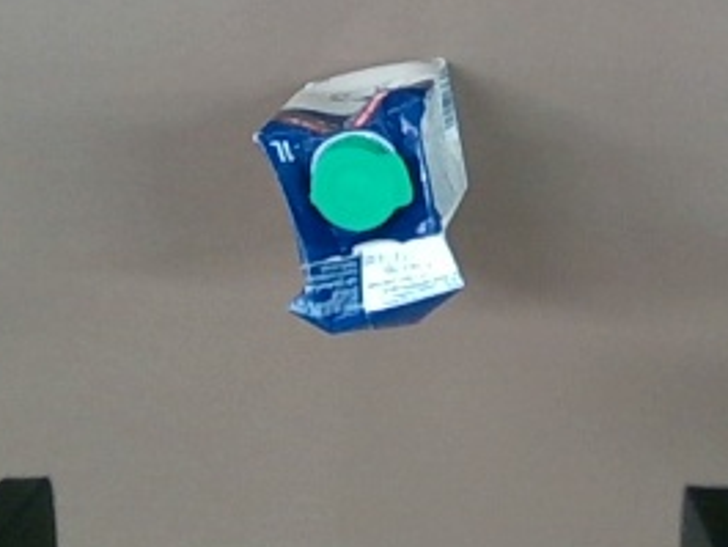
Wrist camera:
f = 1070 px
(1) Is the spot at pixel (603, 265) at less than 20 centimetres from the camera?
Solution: No
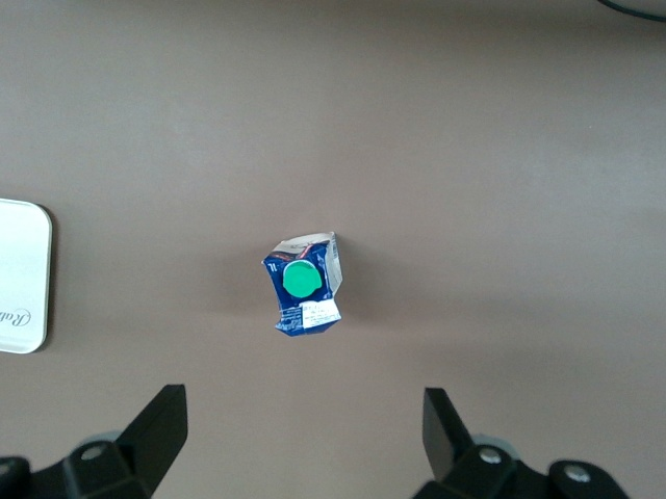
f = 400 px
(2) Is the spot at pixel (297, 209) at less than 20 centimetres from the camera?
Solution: No
